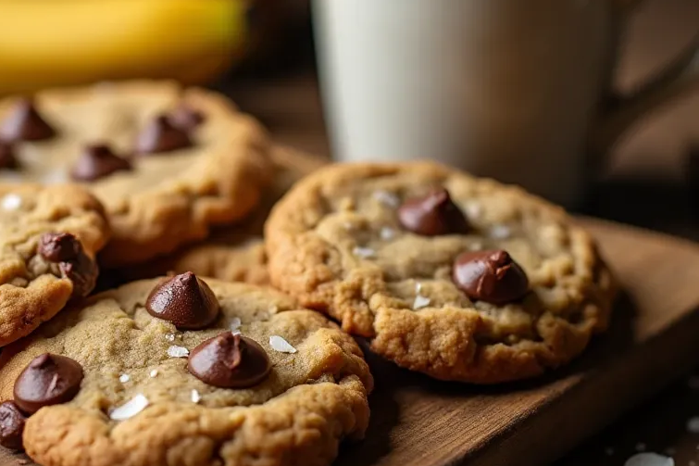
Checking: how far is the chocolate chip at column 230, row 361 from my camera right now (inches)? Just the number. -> 18.4
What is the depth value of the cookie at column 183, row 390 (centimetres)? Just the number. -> 46.9
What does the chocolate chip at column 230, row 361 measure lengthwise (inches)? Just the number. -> 0.7
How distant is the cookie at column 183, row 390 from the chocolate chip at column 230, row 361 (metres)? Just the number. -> 0.012
